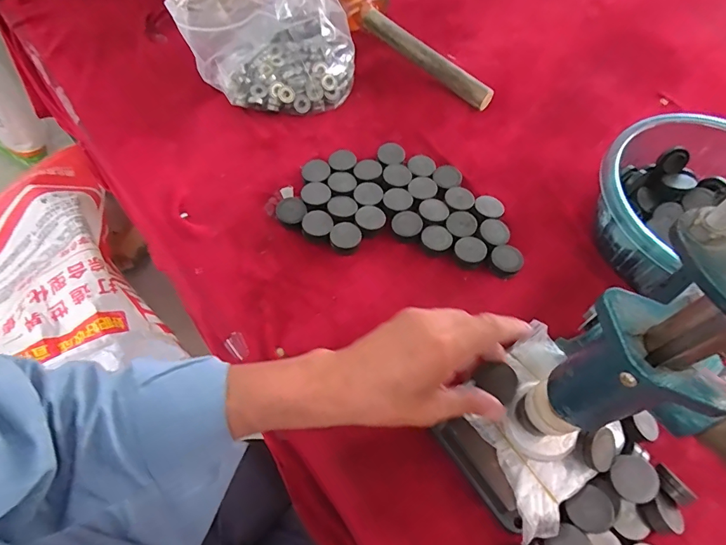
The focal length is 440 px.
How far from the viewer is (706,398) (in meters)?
0.20

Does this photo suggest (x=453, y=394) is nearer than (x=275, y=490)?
Yes

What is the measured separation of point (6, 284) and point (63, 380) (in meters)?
0.95

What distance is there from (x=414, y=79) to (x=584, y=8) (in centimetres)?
35.5

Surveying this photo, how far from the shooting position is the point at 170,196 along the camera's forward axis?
50.6 centimetres

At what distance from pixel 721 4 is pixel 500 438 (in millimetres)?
853

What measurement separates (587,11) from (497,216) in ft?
1.55

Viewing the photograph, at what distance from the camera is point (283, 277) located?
1.493 feet

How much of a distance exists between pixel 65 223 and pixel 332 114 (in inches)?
31.57

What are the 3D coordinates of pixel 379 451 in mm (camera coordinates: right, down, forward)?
(14, 147, 357)

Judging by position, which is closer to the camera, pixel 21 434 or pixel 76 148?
pixel 21 434

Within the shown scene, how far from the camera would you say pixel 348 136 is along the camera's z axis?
0.56 meters

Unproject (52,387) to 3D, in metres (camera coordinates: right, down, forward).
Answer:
(-0.220, 0.081, 0.310)

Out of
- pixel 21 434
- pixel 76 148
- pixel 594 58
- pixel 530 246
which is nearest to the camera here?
pixel 21 434

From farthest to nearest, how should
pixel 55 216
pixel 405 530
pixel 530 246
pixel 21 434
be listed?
pixel 55 216 → pixel 530 246 → pixel 405 530 → pixel 21 434

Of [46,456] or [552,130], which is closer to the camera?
[46,456]

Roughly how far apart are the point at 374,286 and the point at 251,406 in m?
0.19

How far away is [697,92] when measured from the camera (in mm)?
606

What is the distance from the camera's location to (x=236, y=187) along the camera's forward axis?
51.4 centimetres

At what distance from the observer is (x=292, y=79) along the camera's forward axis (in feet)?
1.80

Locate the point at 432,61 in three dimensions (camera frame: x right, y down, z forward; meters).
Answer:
(0.094, -0.284, 0.587)

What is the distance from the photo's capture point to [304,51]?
1.894 ft

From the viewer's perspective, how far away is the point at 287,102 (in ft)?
1.83
